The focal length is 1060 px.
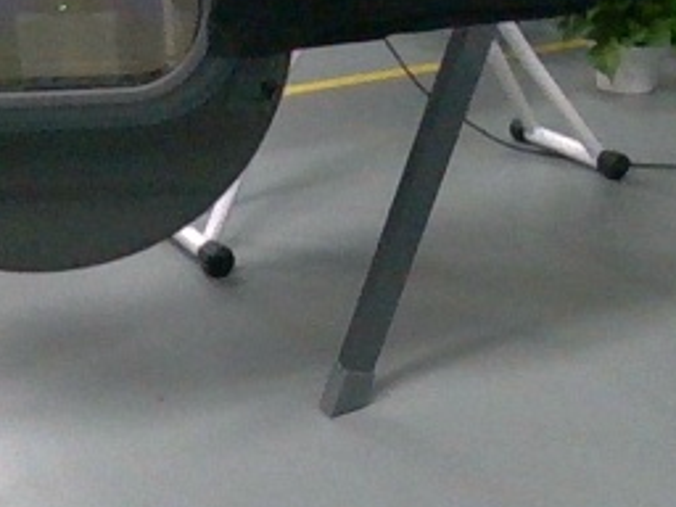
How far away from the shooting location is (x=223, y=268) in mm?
1510

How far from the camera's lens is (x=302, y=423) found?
115.8 centimetres

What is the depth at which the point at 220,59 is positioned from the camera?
37.52 inches

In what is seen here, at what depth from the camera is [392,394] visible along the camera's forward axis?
3.987 feet
